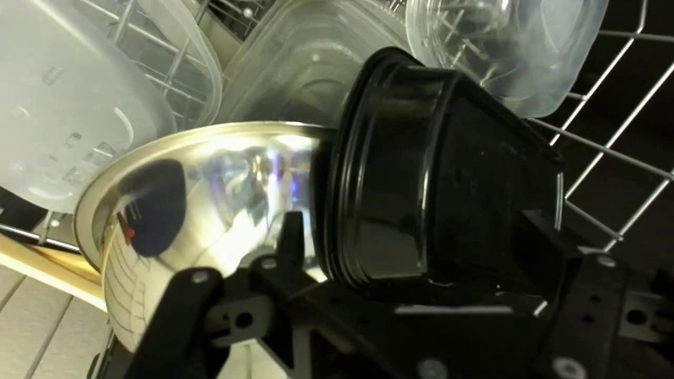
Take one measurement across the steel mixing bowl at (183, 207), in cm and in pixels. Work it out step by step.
Real span ≈ 8.4 cm
Opposite edges: (174, 134), (240, 261)
Span in the image = sqrt((240 - 174)^2 + (261 - 134)^2) = 143 px
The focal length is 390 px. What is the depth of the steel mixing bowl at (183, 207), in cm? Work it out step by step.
Depth = focal length * real span / span in the image = 390 * 8.4 / 143 = 22.9 cm
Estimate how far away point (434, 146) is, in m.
0.17
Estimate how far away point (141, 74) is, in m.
0.21
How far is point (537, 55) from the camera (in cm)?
26.4
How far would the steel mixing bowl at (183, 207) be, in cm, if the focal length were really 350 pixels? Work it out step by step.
Depth = focal length * real span / span in the image = 350 * 8.4 / 143 = 20.6 cm
